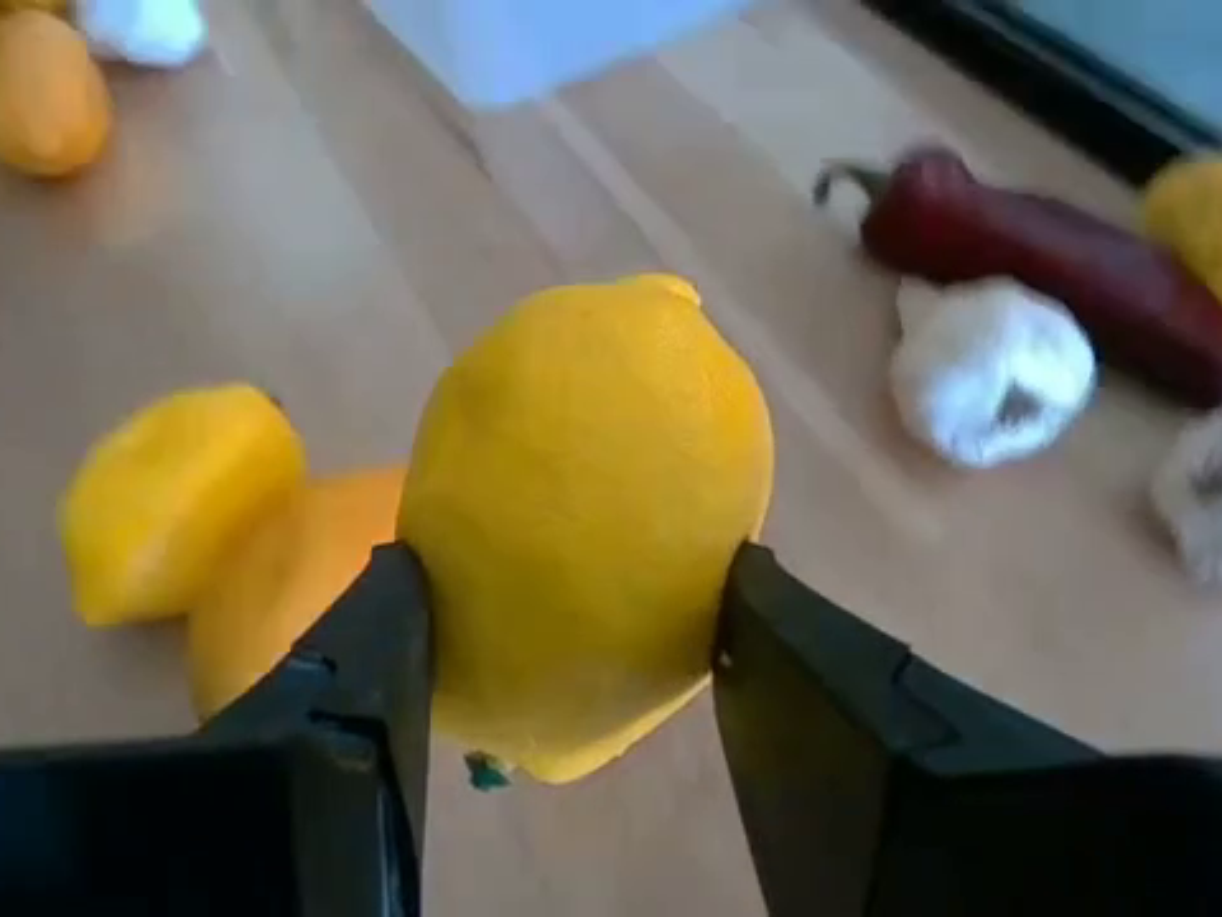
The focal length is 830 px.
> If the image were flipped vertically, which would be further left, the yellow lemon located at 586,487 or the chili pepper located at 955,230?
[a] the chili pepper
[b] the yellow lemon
b
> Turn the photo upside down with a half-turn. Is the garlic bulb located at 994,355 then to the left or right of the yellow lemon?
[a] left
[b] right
a
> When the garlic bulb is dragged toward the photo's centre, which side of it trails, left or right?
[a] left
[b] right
b
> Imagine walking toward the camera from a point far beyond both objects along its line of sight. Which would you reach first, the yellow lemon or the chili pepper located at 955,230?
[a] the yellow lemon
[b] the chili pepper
b
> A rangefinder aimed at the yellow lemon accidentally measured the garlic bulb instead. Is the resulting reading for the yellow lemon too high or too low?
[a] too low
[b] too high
b
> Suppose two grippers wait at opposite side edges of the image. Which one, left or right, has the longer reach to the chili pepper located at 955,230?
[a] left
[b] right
a
